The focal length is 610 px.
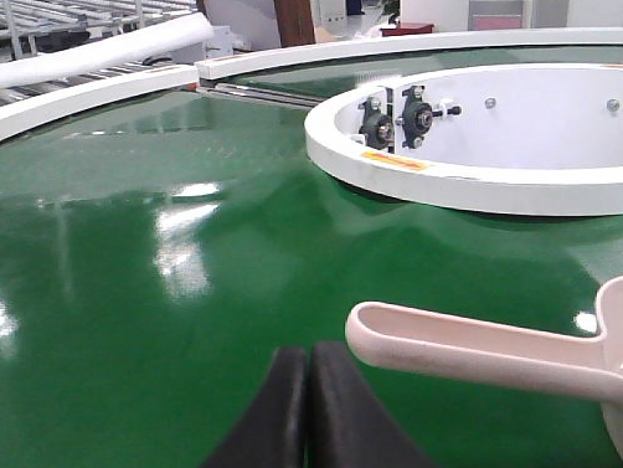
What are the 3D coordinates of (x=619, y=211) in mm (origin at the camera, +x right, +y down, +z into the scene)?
(277, -20, 555)

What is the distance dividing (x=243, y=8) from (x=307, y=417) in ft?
6.928

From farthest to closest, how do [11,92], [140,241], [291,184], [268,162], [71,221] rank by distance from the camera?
[11,92] > [268,162] > [291,184] > [71,221] > [140,241]

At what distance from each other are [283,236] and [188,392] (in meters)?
0.228

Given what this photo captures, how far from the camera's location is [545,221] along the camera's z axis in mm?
562

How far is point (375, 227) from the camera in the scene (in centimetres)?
57.8

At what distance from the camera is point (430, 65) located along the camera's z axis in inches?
56.28

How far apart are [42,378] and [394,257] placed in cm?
28.2

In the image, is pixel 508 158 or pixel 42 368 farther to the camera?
pixel 508 158

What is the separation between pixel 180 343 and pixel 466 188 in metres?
0.307

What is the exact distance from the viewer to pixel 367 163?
0.637 meters

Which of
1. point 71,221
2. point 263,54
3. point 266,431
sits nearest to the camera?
point 266,431

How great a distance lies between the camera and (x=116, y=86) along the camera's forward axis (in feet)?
3.898

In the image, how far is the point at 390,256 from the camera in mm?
521

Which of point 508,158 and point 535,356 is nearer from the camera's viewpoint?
point 535,356

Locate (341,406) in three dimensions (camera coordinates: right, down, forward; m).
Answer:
(0.004, 0.025, 0.090)

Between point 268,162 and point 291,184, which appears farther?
point 268,162

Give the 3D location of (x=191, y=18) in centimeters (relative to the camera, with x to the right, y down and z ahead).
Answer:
(-35.0, -63.1, 178.7)

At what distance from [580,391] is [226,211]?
442 mm

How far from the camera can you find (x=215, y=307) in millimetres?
463

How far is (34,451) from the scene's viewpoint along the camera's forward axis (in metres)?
0.335

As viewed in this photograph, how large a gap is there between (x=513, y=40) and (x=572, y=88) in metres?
0.563

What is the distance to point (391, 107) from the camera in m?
1.014
